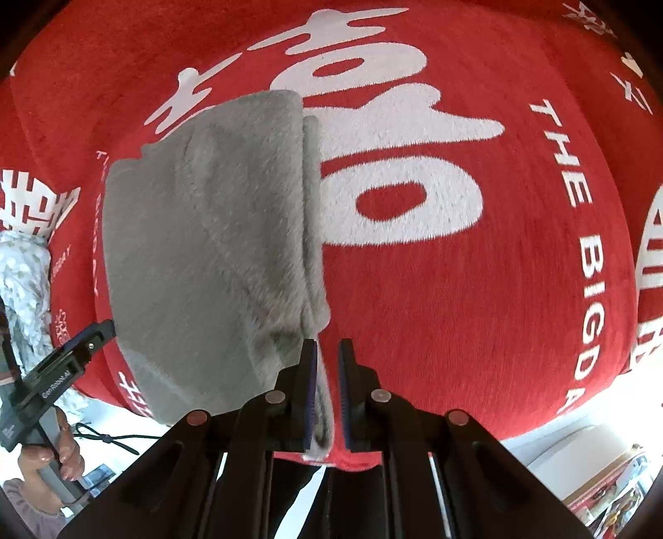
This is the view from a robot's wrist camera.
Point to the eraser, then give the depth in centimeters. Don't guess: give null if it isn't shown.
null

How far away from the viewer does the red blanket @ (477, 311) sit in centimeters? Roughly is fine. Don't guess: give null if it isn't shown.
Estimated at 15 centimeters.

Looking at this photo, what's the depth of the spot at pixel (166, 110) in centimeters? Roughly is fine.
24 centimeters or so.

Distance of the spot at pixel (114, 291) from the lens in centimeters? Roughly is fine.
Roughly 18 centimeters from the viewpoint.

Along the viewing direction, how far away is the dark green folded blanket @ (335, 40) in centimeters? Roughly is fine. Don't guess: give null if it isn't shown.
null

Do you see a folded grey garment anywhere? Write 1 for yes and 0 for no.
1

